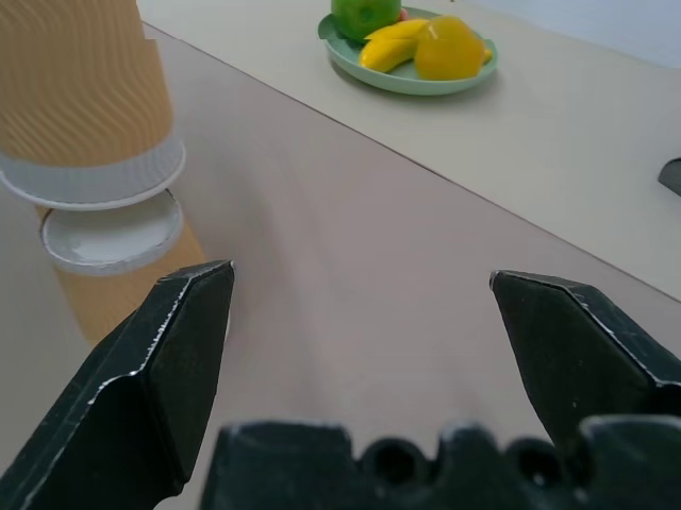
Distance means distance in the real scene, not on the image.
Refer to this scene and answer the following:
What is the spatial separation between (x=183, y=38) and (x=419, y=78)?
28.6 cm

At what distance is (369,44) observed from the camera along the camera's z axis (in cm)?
43.4

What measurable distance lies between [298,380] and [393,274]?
95 mm

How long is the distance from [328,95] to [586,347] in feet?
1.32

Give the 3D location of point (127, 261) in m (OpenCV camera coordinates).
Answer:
(-0.079, 0.003, 0.159)

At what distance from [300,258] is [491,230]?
145mm

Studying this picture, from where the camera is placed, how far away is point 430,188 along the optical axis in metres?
0.34

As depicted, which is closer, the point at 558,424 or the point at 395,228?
the point at 558,424

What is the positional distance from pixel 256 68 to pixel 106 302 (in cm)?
36.1

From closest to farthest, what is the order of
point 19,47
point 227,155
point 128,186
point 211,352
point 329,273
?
point 211,352 < point 19,47 < point 128,186 < point 329,273 < point 227,155

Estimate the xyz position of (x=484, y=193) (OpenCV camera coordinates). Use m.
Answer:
(0.121, -0.049, 0.339)

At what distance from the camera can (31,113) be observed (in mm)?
137

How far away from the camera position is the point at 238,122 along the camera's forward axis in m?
0.38

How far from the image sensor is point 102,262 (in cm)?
15.8

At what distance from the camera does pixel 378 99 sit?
1.390 feet

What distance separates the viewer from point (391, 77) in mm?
397

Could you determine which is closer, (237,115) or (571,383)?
(571,383)

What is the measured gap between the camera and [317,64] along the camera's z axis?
0.47 meters

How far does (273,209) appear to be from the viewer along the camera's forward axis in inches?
12.15

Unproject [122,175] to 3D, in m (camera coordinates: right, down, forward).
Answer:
(-0.081, -0.030, 0.161)

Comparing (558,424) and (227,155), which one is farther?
(227,155)

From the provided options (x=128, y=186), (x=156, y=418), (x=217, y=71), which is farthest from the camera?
(x=217, y=71)
